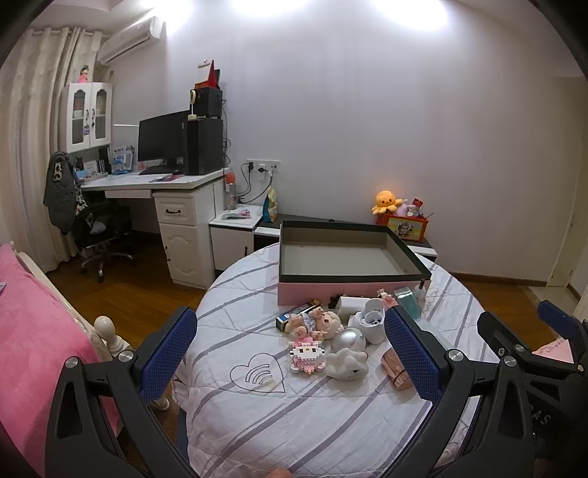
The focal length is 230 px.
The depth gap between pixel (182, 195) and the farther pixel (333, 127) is 0.20 m.
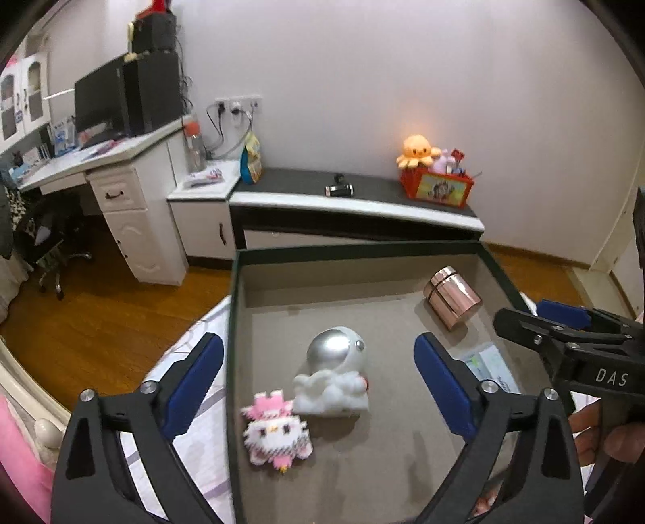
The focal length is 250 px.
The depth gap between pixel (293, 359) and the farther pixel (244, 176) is 0.86 m.
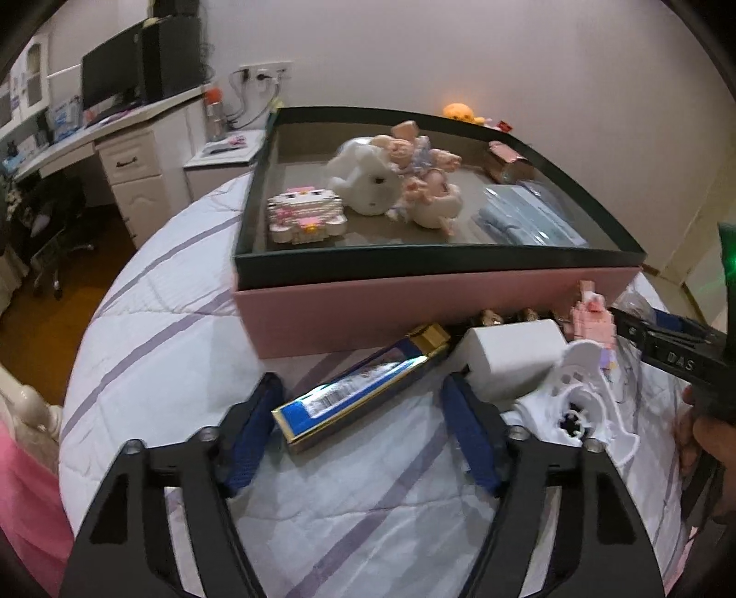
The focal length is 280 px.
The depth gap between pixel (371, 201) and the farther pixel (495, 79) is 0.71 m.
